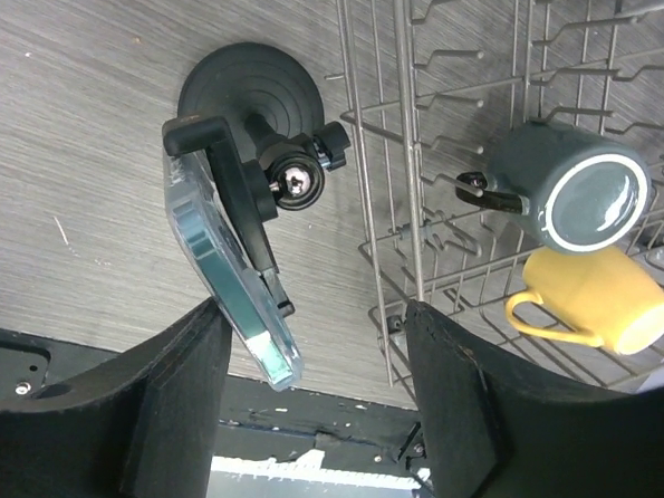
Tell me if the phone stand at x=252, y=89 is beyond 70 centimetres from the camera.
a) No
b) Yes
a) No
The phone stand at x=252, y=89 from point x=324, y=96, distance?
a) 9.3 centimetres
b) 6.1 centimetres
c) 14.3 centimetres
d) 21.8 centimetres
b) 6.1 centimetres
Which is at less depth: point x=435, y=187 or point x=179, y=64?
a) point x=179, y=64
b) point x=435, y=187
a) point x=179, y=64
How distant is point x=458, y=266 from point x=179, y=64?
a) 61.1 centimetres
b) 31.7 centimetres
b) 31.7 centimetres
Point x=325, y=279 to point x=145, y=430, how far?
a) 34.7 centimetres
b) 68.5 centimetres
a) 34.7 centimetres
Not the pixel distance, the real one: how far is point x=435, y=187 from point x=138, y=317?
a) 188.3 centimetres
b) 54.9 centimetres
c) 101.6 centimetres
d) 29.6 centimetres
d) 29.6 centimetres
